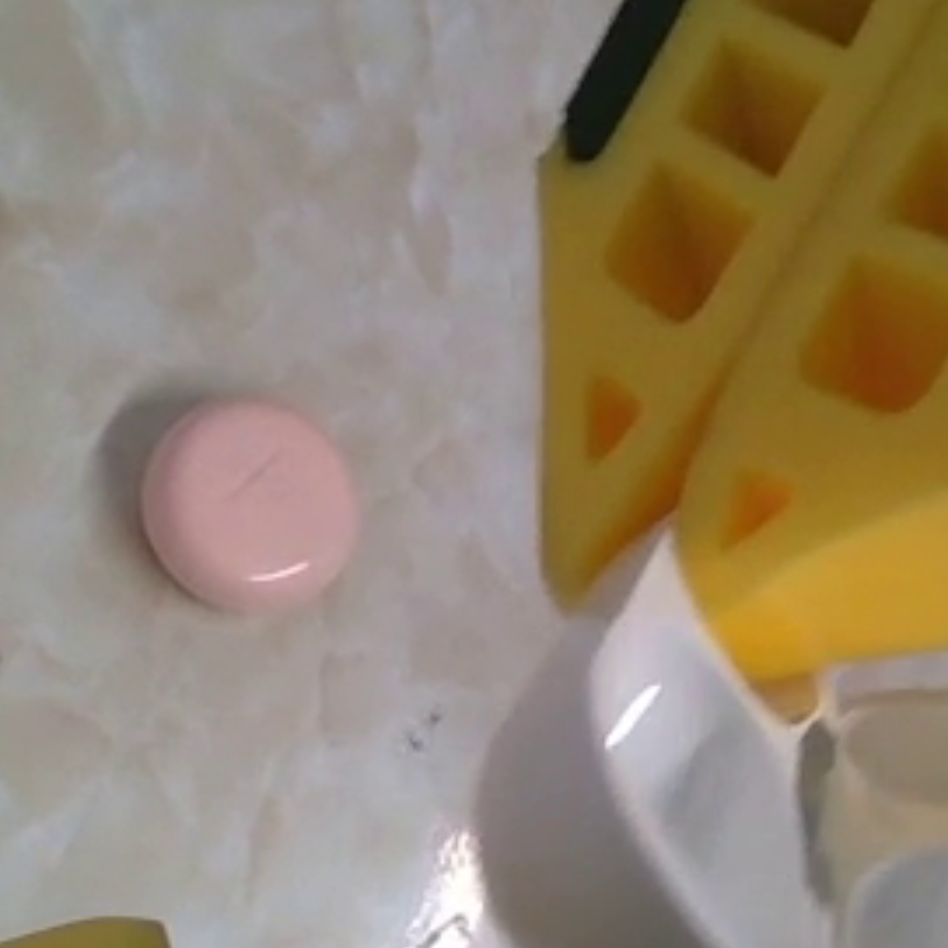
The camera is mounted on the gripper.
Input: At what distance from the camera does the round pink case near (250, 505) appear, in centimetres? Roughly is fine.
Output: 30
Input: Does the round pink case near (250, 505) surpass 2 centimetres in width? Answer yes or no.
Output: yes
